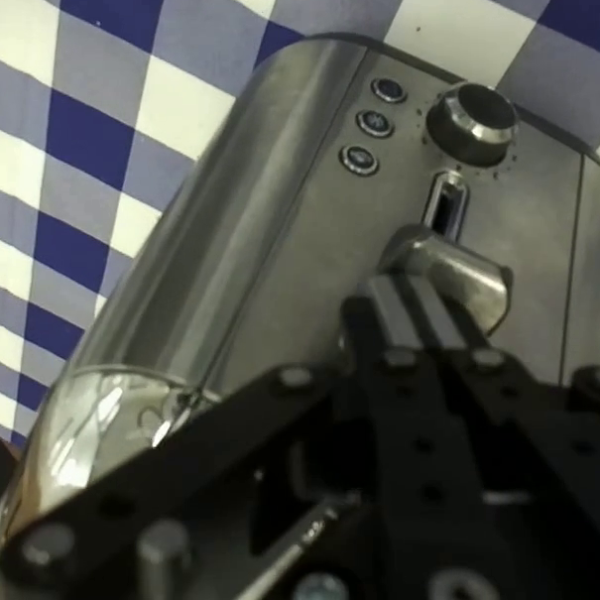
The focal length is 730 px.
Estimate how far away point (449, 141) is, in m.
0.228
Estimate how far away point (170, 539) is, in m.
0.087
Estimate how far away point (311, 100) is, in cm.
22.9
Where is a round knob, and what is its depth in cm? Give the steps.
Location: (474, 123)
Endpoints: (438, 101), (509, 146)
Apparent span = sqrt((509 - 438)^2 + (146 - 101)^2) = 84 px
True span: about 2.6 cm
Depth = focal length * true span / apparent span = 730 * 2.6 / 84 = 22.6 cm
